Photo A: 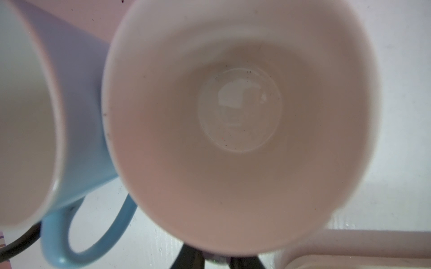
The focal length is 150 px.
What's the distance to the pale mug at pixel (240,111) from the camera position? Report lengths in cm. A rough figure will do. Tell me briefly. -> That's 13 cm.
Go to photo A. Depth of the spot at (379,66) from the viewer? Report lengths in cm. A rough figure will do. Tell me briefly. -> Maybe 11 cm.
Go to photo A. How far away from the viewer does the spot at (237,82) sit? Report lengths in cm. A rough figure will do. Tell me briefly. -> Around 13 cm.
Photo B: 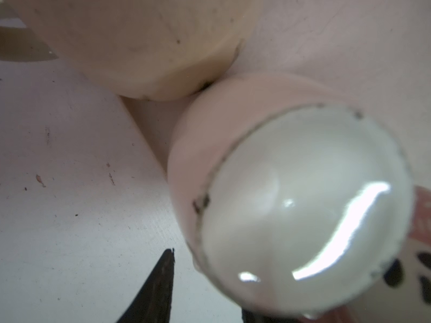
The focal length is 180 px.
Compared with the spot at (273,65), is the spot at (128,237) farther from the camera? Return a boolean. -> true
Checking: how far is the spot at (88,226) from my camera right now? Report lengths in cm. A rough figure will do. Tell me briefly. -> Looks like 15 cm.
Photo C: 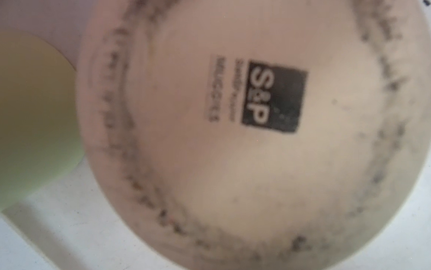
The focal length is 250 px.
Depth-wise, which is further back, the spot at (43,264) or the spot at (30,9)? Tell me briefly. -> The spot at (43,264) is more distant.
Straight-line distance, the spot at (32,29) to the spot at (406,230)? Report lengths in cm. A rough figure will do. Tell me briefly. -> 23 cm
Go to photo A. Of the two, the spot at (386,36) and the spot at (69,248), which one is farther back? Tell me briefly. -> The spot at (386,36) sits farther back.
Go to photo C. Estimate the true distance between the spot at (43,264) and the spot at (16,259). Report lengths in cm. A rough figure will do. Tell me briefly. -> Just about 2 cm.
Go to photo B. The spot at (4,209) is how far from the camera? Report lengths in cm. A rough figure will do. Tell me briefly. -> I'd estimate 14 cm.
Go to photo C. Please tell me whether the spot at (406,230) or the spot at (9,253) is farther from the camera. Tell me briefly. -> The spot at (9,253).
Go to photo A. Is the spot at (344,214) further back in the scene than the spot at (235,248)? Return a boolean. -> true
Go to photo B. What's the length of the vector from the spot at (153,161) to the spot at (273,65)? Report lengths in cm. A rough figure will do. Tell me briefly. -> approx 11 cm
